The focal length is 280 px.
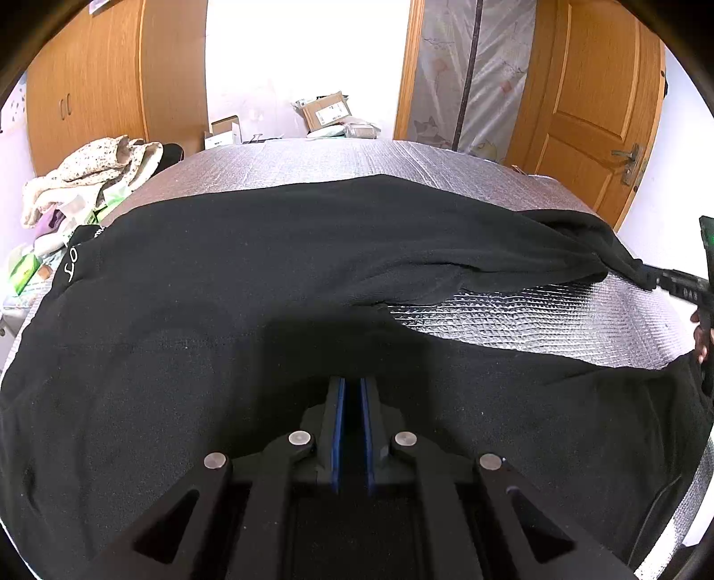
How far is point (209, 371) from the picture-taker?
4.73 inches

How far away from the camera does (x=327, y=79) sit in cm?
91.9

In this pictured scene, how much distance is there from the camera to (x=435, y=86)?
110.4cm

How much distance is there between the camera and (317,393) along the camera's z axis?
11.8cm

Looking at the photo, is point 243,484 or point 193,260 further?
point 193,260

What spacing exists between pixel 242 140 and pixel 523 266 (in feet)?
4.652

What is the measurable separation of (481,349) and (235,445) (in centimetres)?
13.5

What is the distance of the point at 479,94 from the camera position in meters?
1.119

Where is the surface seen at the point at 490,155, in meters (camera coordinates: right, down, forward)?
(0.886, -1.013, 1.411)

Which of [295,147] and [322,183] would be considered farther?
[295,147]

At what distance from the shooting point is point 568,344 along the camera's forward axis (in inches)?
6.22

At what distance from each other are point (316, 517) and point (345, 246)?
0.537 ft

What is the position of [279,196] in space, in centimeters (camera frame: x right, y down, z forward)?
(-6.6, -10.1, 22.0)

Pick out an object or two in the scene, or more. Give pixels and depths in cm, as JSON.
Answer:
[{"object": "black fleece garment", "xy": [268, 276], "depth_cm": 16.5}, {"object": "silver quilted foil mat", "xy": [535, 321], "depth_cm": 17.0}]

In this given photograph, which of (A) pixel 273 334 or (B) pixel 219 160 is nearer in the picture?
(A) pixel 273 334

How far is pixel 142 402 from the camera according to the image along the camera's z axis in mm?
103

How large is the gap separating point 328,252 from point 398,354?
0.087 meters

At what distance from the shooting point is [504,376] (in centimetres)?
13.0
